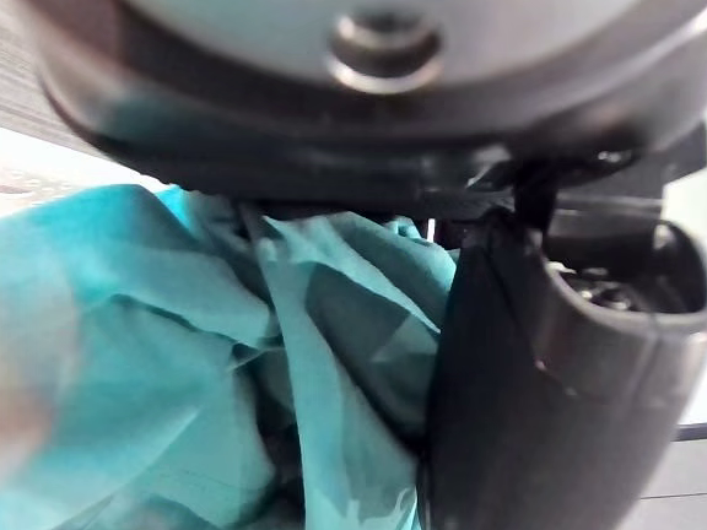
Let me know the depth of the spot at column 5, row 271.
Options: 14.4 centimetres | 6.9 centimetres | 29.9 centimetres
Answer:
6.9 centimetres
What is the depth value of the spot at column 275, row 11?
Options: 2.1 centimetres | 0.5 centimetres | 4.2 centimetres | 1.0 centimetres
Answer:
4.2 centimetres
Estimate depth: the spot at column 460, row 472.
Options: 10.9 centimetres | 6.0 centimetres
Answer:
6.0 centimetres
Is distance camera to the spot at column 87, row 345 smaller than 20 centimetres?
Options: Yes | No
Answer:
Yes
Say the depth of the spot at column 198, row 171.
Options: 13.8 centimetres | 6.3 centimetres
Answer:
6.3 centimetres
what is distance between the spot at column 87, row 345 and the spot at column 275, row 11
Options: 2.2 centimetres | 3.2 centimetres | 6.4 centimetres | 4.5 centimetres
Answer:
6.4 centimetres
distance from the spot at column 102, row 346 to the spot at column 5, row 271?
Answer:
2.1 centimetres.
